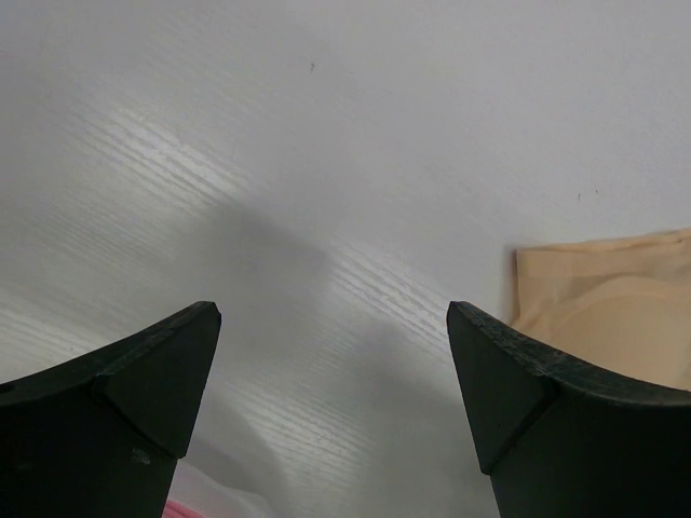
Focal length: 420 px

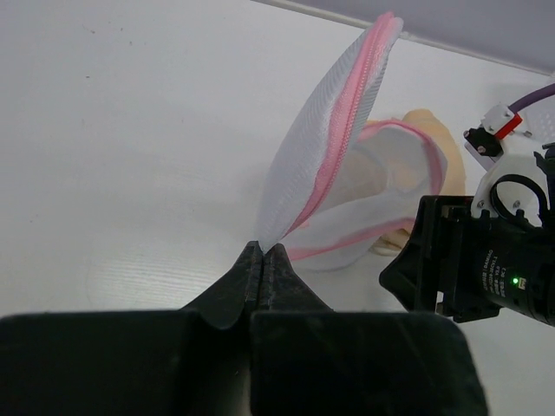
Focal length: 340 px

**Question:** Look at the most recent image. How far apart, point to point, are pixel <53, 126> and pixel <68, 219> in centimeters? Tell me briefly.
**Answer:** Looks like 12.3 centimetres.

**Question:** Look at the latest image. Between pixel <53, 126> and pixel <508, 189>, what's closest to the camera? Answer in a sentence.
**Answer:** Pixel <508, 189> is closer.

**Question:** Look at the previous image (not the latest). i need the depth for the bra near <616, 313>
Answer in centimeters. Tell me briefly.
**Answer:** 28.2 centimetres, roughly.

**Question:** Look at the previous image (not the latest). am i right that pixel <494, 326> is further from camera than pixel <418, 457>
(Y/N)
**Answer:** N

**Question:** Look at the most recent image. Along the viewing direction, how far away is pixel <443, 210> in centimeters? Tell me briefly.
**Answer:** 25.0 centimetres, roughly.

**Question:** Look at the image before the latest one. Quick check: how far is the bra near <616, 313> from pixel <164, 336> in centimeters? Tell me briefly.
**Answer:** Estimated: 28.6 centimetres.

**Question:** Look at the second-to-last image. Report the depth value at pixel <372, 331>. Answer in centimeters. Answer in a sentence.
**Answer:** The depth is 23.4 centimetres.

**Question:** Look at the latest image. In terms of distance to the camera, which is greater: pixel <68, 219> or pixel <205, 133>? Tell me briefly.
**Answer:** Looks like pixel <205, 133>.

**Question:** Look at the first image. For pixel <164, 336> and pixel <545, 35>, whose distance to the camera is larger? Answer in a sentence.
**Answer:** Pixel <545, 35> sits farther back.

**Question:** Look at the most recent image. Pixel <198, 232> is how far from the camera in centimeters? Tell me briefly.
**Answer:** About 39.3 centimetres.

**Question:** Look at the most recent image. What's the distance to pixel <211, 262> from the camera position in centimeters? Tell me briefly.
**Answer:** Roughly 38.5 centimetres from the viewpoint.

